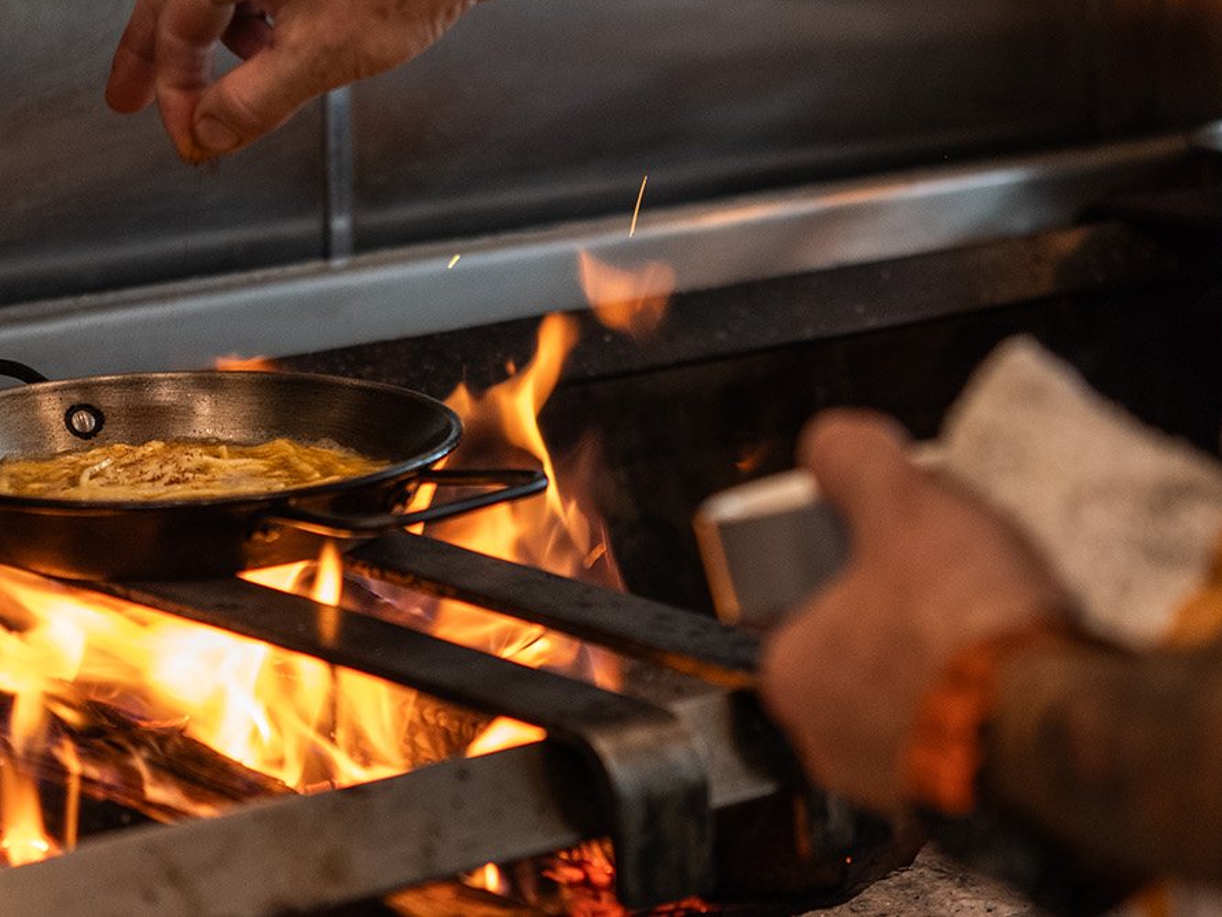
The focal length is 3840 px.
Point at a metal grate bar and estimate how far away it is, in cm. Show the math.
Location: (547, 700)
Endpoints: (102, 584), (712, 821)
Size in the image = √((712 − 102)² + (821 − 584)²) = 654 px
Real size ≈ 24.4 cm
Depth = focal length × real size / size in the image = 3840 × 24.4 / 654 = 143.3 cm
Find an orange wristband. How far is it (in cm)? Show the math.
Location: (965, 716)
Endpoints: (916, 802), (1037, 617)
Size in the image = √((1037 − 916)² + (802 − 617)²) = 221 px
Real size ≈ 7.2 cm
Depth = focal length × real size / size in the image = 3840 × 7.2 / 221 = 125.1 cm
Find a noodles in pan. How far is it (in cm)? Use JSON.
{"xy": [173, 472], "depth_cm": 164.0}
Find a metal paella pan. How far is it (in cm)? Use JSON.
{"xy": [165, 420], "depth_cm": 176.8}
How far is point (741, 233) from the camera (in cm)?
238.5
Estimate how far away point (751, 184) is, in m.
2.441
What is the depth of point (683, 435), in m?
2.171
